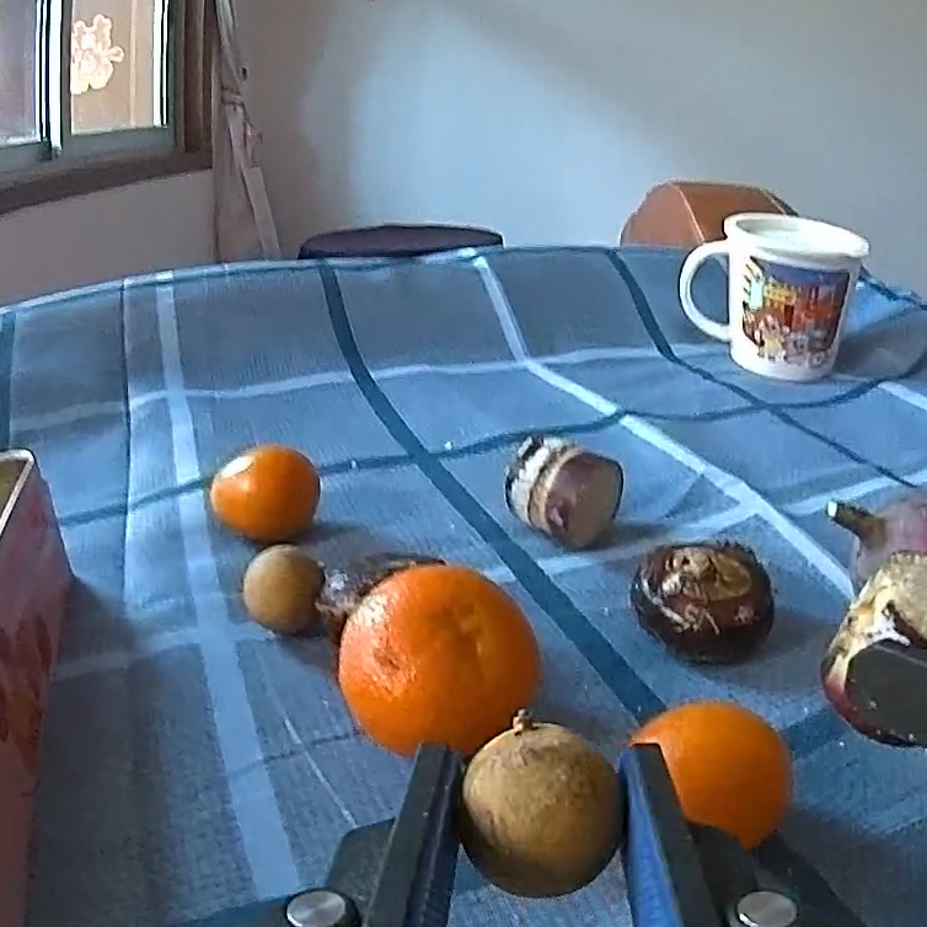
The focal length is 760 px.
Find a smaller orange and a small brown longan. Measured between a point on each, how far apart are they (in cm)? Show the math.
Smaller orange: pixel (716, 772), depth ≈ 14.5 cm
Small brown longan: pixel (540, 809), depth ≈ 10.0 cm
Gap in the image plane ≈ 3.7 cm
Depth gap = 14.5 - 10.0 = 4.5 cm
Straight-line distance = sqrt(gap in the image plane^2 + depth gap^2) = sqrt(3.7^2 + 4.5^2) = 5.8 cm
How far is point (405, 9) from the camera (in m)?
1.992
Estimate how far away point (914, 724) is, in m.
0.131
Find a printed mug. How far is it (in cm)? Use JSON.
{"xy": [789, 309], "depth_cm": 43.9}
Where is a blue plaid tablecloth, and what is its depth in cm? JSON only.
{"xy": [304, 413], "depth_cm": 36.3}
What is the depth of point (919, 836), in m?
0.161
